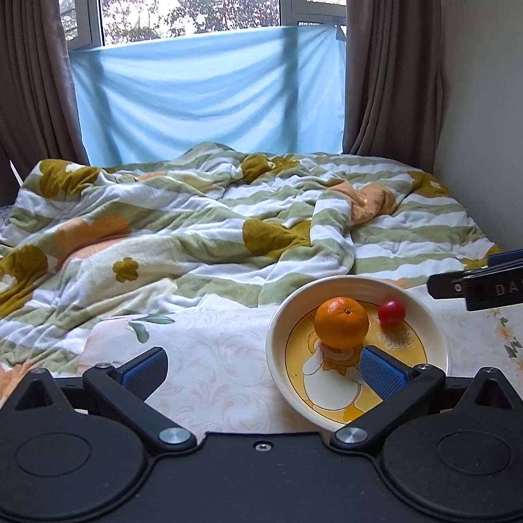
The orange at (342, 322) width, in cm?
The breadth of the orange at (342, 322) is about 5.7 cm.
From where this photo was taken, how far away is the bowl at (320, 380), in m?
The camera is separated from the bowl at (320, 380) by 0.286 m.
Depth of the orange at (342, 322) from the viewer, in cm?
From where the picture was taken, the orange at (342, 322) is about 28.6 cm away.
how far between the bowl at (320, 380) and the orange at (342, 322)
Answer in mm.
The distance separating the bowl at (320, 380) and the orange at (342, 322) is roughly 62 mm.
